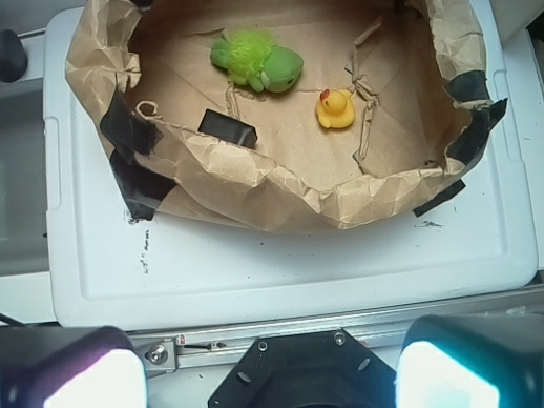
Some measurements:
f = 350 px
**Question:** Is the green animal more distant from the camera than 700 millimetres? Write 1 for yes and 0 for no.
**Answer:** 0

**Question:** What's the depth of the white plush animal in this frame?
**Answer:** I can't see the white plush animal here.

